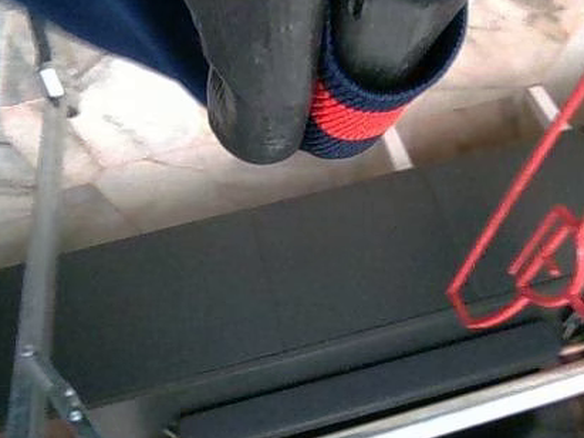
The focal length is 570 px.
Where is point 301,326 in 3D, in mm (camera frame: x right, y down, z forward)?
(18, 197, 1060)

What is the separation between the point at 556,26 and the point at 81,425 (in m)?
1.263

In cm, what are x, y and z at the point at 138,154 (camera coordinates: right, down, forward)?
(-35.9, -15.2, 132.9)

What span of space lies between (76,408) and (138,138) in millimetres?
873

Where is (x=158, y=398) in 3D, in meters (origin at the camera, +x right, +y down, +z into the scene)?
(-0.238, 0.319, 1.029)

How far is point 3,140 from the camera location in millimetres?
1195

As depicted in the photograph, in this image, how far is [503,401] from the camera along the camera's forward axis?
51.1 centimetres

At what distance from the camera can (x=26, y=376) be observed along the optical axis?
0.534 metres

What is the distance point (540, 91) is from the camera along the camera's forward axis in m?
1.449

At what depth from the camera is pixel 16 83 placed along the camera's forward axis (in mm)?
1085

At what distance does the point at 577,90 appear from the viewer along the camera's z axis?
1.951 feet

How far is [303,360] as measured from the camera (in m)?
1.038

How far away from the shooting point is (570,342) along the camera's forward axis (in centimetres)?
127.6

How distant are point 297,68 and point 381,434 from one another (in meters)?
0.491

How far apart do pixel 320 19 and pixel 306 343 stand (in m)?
1.007

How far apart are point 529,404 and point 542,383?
25mm

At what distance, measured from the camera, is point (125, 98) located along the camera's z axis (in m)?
1.180
